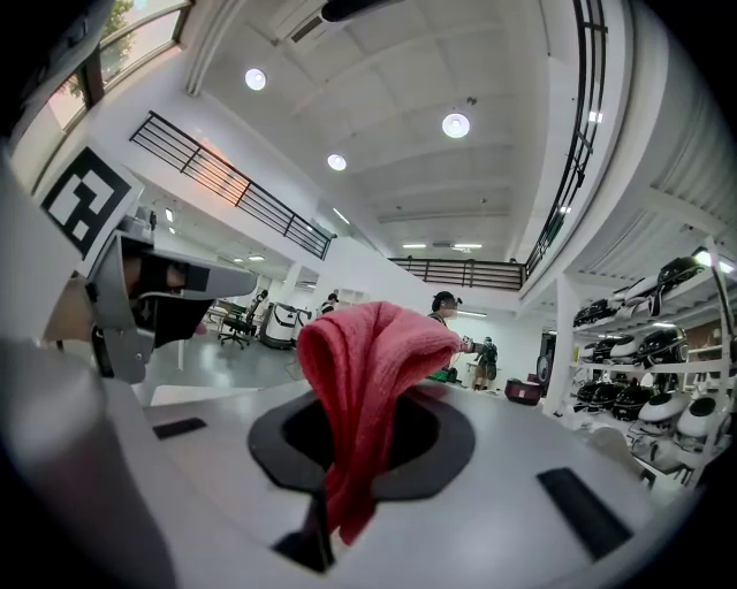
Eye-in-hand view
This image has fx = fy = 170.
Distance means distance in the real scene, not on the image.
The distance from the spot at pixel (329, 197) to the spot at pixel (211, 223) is 11.4 feet.
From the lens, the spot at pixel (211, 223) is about 9.9 feet away.
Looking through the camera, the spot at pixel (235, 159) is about 9.5 feet away.
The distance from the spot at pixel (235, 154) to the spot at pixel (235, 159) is 0.4 feet.
